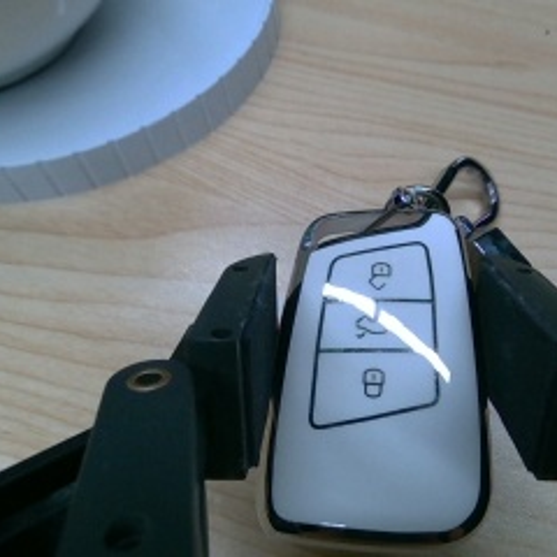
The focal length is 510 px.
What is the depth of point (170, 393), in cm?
6.5
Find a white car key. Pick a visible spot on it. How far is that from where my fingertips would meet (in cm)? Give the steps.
Where the fingertips would meet: at (375, 307), depth ≈ 11.2 cm
White car key: at (379, 463), depth ≈ 7.3 cm
Ahead = object depth - fingertip depth = 7.3 - 11.2 = -3.9 cm
Right of the fingertips ≈ -0.2 cm
Down from the fingertips ≈ 2.0 cm
Straight-line distance = √(ahead² + right² + down²) = √((-3.9)² + (-0.2)² + 2.0²) = 4.4 cm
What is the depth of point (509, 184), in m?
0.161
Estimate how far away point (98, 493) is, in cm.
5.0
